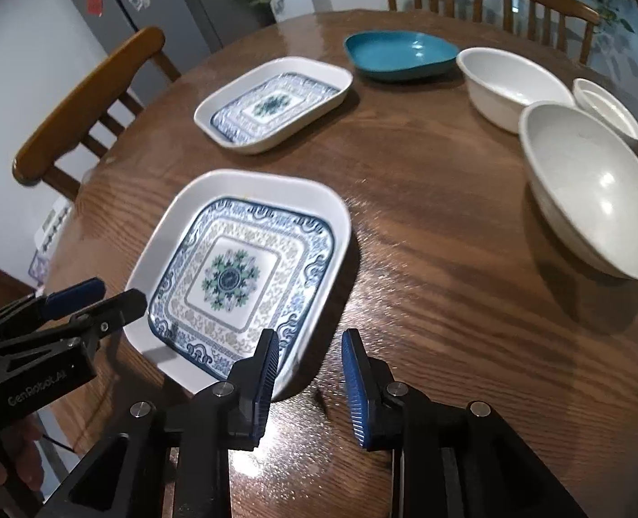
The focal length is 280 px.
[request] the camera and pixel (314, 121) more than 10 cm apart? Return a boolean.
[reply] true
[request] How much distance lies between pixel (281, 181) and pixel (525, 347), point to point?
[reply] I'd say 18.6 cm.
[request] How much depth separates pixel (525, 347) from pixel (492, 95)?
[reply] Pixel (492, 95) is farther by 3.6 cm.
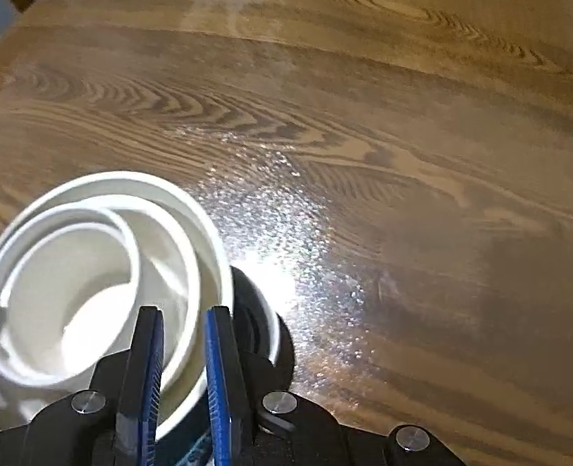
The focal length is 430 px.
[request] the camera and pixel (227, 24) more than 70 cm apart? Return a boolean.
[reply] false
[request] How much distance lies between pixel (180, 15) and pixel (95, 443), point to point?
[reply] I'd say 38.7 cm.
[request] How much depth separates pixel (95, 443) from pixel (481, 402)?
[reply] Pixel (481, 402) is farther by 13.6 cm.
